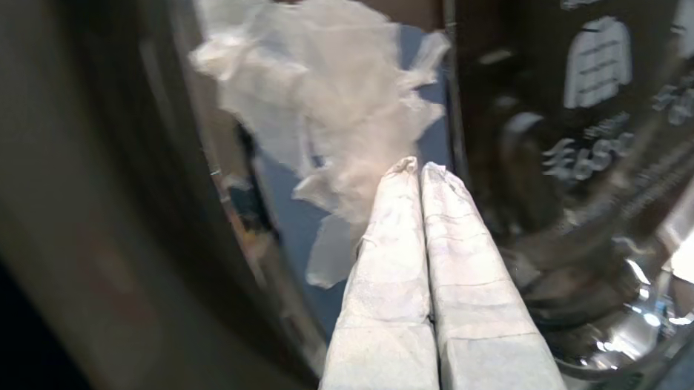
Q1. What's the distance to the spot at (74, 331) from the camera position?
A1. It's roughly 0.21 m from the lens.

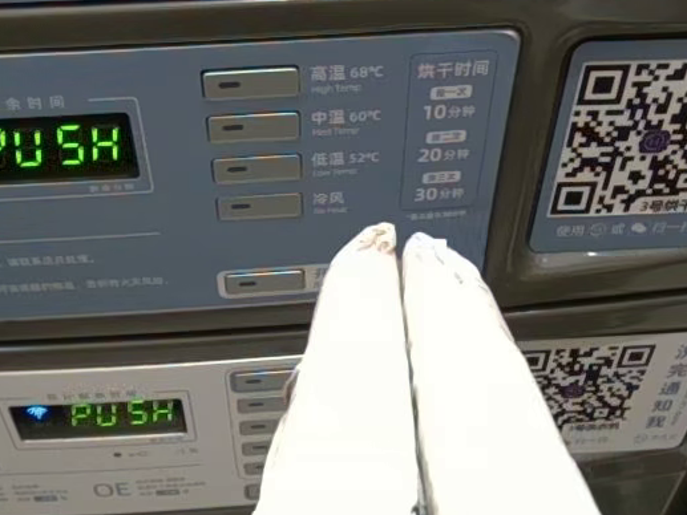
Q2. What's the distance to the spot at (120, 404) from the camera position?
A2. It's roughly 0.35 m from the lens.

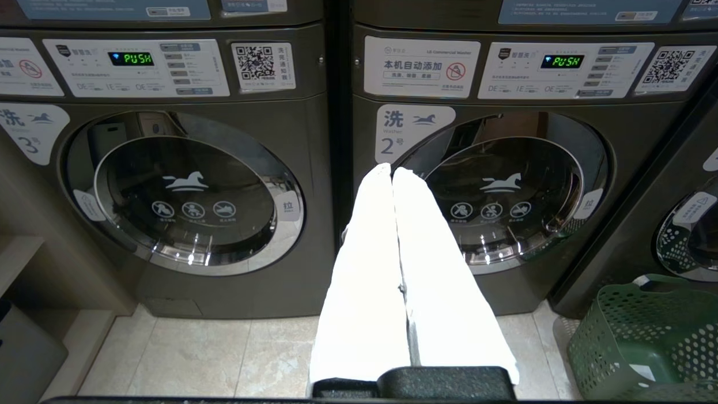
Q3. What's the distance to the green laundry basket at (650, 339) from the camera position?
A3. It's roughly 1.25 m from the lens.

